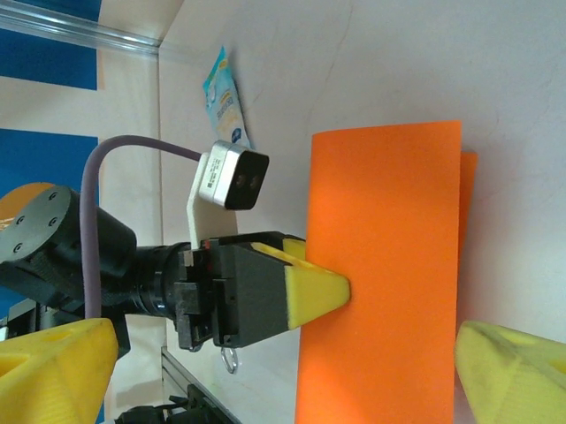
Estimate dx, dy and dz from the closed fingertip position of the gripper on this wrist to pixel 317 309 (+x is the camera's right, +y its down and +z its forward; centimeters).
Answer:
(1.8, 2.0, 9.6)

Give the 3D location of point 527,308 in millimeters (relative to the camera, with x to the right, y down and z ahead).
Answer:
(128, 50, 179)

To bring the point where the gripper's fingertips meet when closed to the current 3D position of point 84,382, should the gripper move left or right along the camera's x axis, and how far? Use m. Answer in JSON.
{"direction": "left", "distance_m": 0.048}

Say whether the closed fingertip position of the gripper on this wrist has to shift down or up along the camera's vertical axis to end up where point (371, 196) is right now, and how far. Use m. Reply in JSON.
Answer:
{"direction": "up", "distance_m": 0.042}

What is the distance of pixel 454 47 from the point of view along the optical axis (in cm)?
21.0

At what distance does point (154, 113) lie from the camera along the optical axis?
84.6cm

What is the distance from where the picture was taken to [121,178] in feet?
2.628

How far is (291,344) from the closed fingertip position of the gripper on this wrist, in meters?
0.288

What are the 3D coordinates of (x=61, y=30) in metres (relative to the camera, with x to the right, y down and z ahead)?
(-0.469, -0.388, 0.734)

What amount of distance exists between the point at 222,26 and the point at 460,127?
1.441 feet

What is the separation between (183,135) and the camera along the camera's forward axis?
666 mm

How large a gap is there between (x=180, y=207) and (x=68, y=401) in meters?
0.627

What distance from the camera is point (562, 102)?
165 mm

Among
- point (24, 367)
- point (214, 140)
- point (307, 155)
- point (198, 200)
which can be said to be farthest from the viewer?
point (214, 140)

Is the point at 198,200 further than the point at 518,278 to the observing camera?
Yes

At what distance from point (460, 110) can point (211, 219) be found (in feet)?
0.569

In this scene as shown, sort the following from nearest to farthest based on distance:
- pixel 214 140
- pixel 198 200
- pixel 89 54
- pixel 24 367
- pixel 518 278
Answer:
pixel 24 367
pixel 518 278
pixel 198 200
pixel 214 140
pixel 89 54

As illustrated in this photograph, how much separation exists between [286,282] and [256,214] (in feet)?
0.788

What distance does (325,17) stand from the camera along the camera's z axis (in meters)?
0.310

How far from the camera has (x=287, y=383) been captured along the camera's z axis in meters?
0.368

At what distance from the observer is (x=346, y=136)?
0.658ft

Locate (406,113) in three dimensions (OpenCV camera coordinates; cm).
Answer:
(8.7, -6.8, 24.0)

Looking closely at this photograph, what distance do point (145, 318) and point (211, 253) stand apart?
2.219ft

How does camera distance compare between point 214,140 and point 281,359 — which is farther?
point 214,140

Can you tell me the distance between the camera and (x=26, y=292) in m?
0.226

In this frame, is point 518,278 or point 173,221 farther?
point 173,221

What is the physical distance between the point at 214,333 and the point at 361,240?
10.5 cm
